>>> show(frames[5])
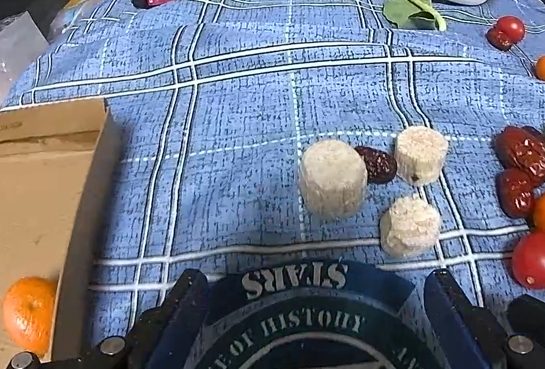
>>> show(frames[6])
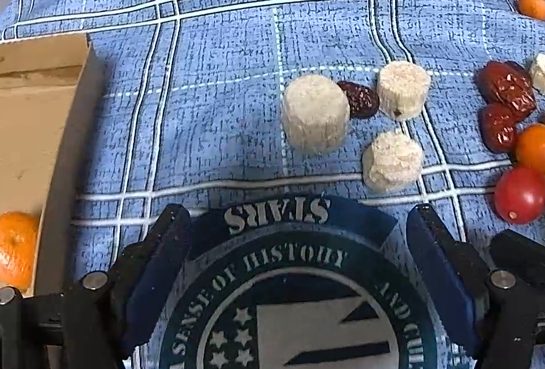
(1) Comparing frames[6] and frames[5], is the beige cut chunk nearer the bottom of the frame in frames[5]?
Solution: yes
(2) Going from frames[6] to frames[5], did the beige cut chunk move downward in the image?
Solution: yes
